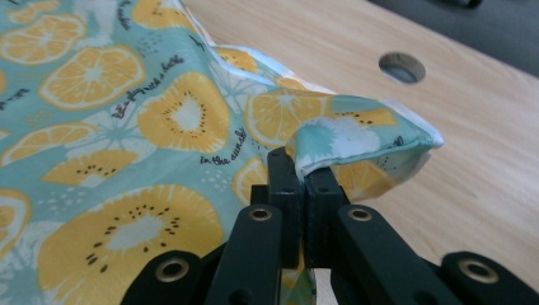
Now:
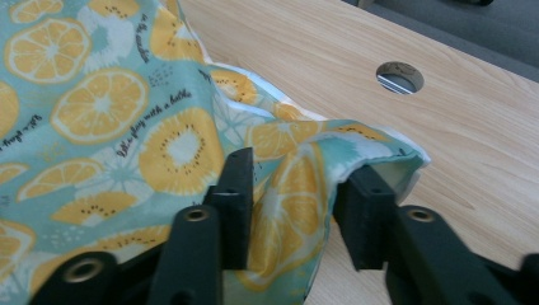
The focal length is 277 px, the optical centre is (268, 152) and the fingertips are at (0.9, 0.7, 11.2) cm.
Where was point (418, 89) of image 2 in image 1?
[420, 80]
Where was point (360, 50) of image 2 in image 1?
[362, 39]
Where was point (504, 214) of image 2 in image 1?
[505, 202]
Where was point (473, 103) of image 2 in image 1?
[474, 95]
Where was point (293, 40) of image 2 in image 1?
[294, 26]
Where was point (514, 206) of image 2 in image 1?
[515, 195]
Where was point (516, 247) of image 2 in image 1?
[518, 235]
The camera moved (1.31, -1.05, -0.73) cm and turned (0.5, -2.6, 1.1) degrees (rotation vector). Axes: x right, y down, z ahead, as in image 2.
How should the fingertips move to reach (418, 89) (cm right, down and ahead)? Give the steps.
Match in image 1: (420, 80)
Lens distortion: small
Corrected for the turn = (420, 80) rotated by (-0.5, 2.6, -1.1) degrees = (435, 78)
Parallax in x = 435 - 418 = 17 px
Pixels from centre = 435 - 268 = 167 px
Depth = (focal length · move right - pixels from centre · move ahead) / parallax = (277 · 1.31 - 167 · (-0.73)) / 17 = (362.87 - (-121.91)) / 17 = 484.78 / 17 = 28.5 cm
Right of the camera = (x - centre x) · depth / focal length = (418 - 268) · 28.5 / 277 = 15.4 cm
Down from the camera = (y - centre y) · depth / focal length = (89 - 152) · 28.5 / 277 = -6.5 cm
Offset = (right, down, depth) - fingertips = (15.4, -6.5, 28.5) - (0.9, 0.7, 11.2) = (14.5, -7.2, 17.3) cm
Is that point where the fingertips would close? no
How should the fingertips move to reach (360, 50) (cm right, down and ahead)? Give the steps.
Match in image 1: (362, 39)
Lens distortion: small
Corrected for the turn = (362, 39) rotated by (-0.5, 2.6, -1.1) degrees = (374, 38)
Parallax in x = 374 - 360 = 14 px
Pixels from centre = 374 - 268 = 106 px
Depth = (focal length · move right - pixels from centre · move ahead) / parallax = (277 · 1.31 - 106 · (-0.73)) / 14 = (362.87 - (-77.38)) / 14 = 440.25 / 14 = 31.4 cm
Right of the camera = (x - centre x) · depth / focal length = (360 - 268) · 31.4 / 277 = 10.4 cm
Down from the camera = (y - centre y) · depth / focal length = (50 - 152) · 31.4 / 277 = -11.6 cm
Offset = (right, down, depth) - fingertips = (10.4, -11.6, 31.4) - (0.9, 0.7, 11.2) = (9.5, -12.3, 20.2) cm
Is that point where the fingertips would close? no
